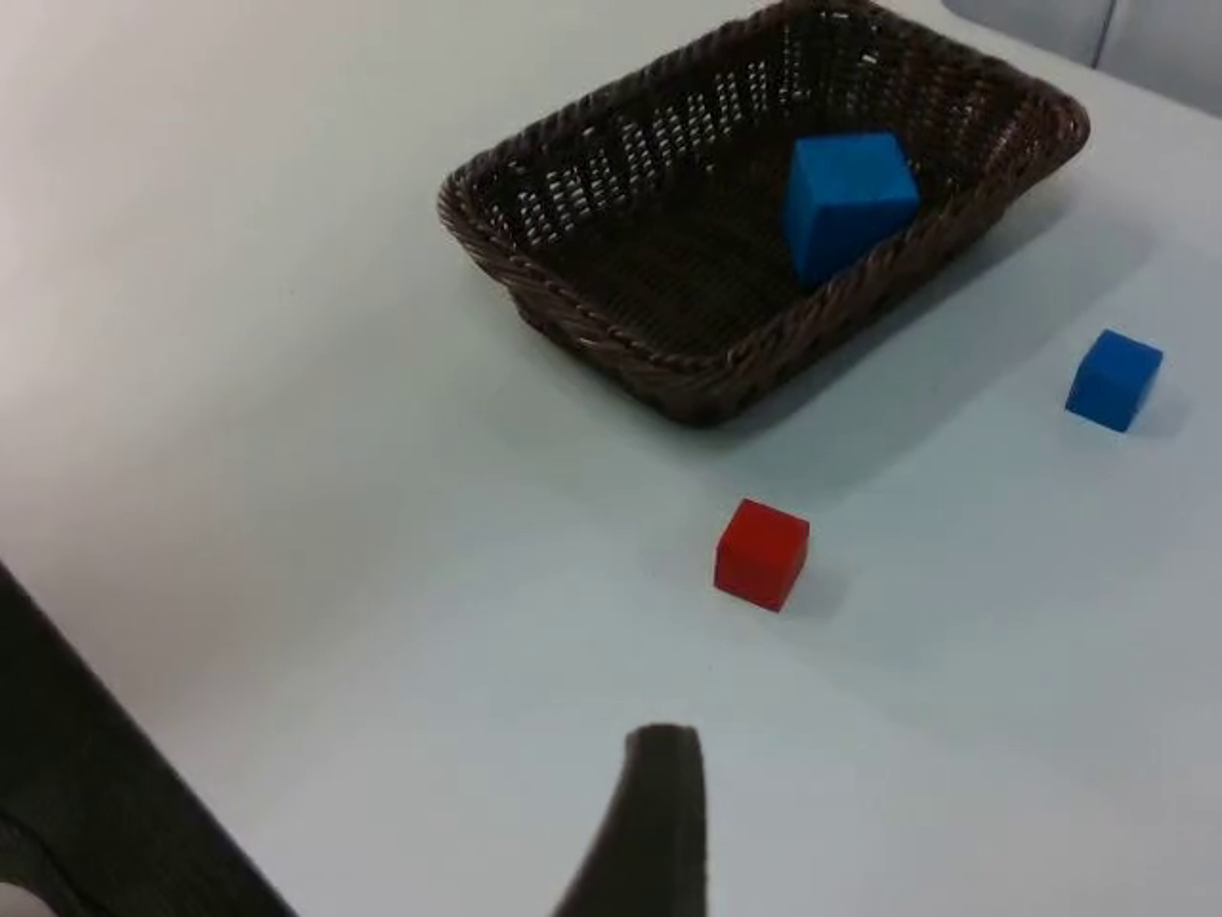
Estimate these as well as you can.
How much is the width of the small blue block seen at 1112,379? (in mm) About 31 millimeters.
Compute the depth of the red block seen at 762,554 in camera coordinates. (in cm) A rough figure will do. It's about 46 centimeters away.
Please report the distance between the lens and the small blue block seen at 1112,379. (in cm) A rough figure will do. Depth: 52 centimeters.
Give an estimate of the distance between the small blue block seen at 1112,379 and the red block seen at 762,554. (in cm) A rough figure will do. The distance is about 19 centimeters.
